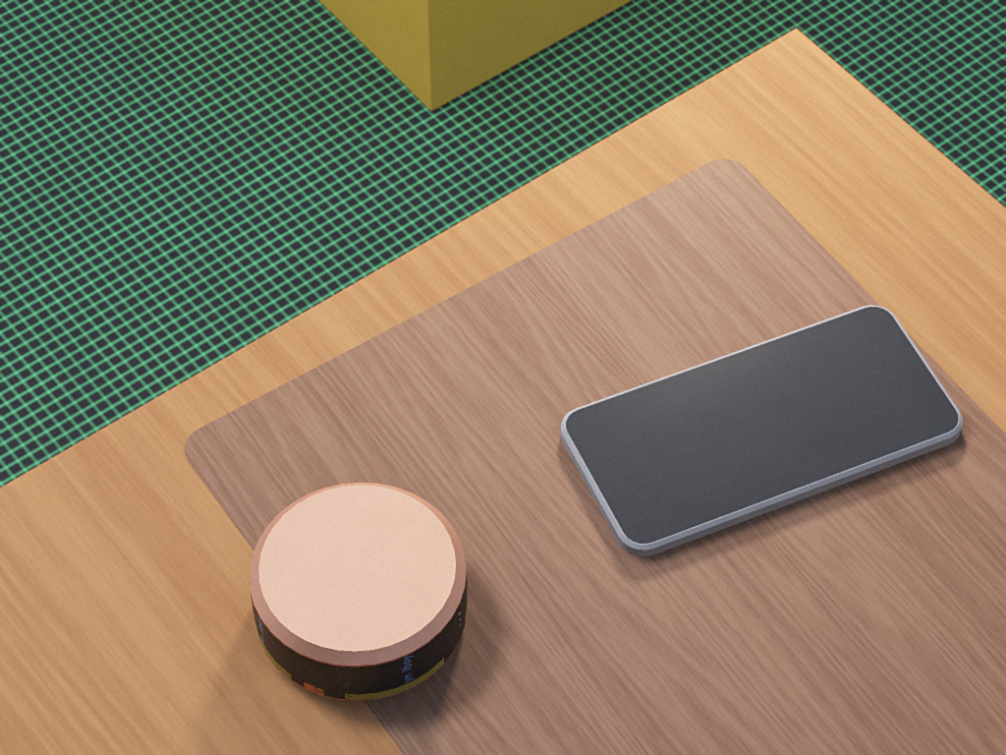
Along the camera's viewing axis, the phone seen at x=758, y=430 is 105.9 centimetres out.
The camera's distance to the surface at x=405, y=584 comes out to 98.2 centimetres.
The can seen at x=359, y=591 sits 98.0 centimetres from the camera.
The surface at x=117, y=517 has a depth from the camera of 104.4 centimetres.
